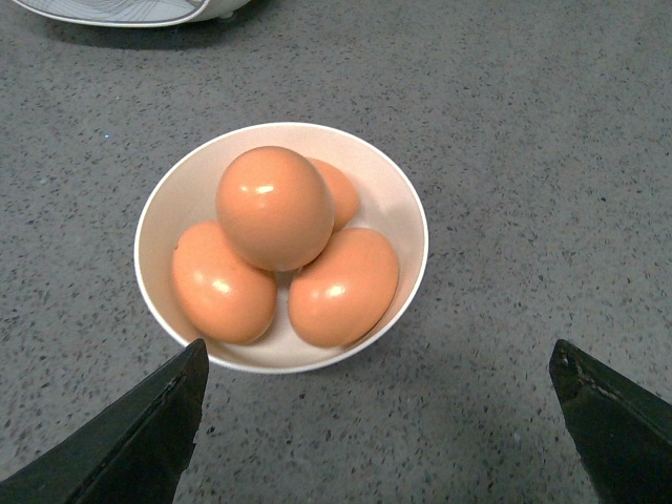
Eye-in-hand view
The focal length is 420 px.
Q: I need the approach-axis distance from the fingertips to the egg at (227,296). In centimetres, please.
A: 5.5
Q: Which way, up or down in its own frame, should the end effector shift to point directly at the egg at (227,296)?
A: down
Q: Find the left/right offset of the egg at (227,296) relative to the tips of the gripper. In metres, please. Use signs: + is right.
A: -0.050
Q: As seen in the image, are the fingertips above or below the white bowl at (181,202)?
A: below
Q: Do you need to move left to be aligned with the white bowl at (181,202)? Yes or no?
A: yes
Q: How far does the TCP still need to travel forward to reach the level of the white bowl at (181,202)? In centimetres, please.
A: 9.7
